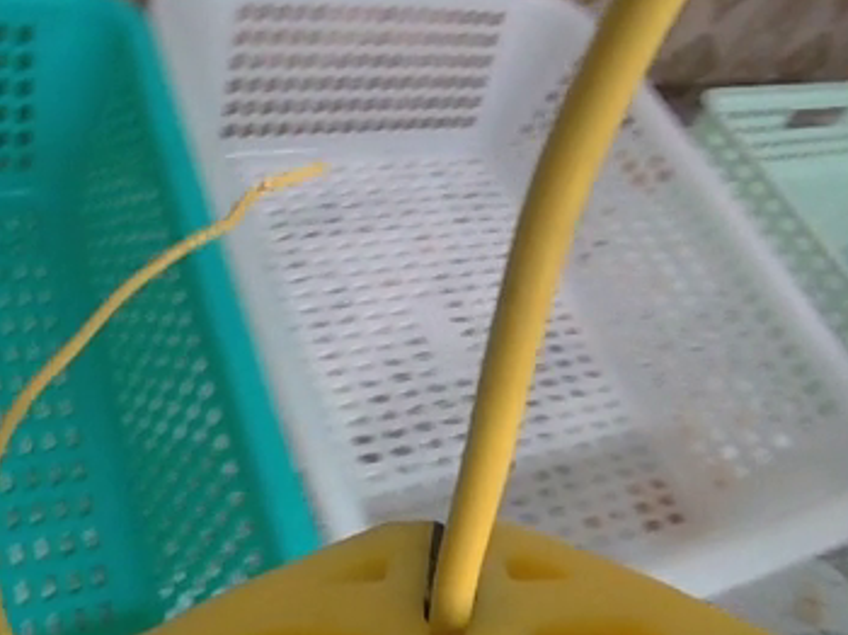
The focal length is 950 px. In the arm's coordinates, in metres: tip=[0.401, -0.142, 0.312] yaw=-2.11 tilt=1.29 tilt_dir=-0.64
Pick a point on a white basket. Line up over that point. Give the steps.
White basket: pixel (706, 444)
Going straight down, the gripper lands: below the picture
Error right in the picture ≈ 0.230 m
Error up in the picture ≈ 0.226 m
Picture right, in the arm's axes = (cos(yaw), sin(yaw)) = (cos(-2.11), sin(-2.11)) = (-0.513, -0.858)
Picture up, in the arm's axes = (-sin(yaw), cos(yaw)) = (0.858, -0.513)
Move = error right × picture right + error up × picture up = 0.230 × (-0.513, -0.858) + 0.226 × (0.858, -0.513) = (0.076, -0.313) m
Goal = tip + move = (0.401, -0.142) + (0.076, -0.313) = (0.477, -0.455) m
Length of the move = √(0.076² + (-0.313)²) = 0.322 m
Lined up already (within 0.02 m)? 0.322 ≥ 0.02, so no
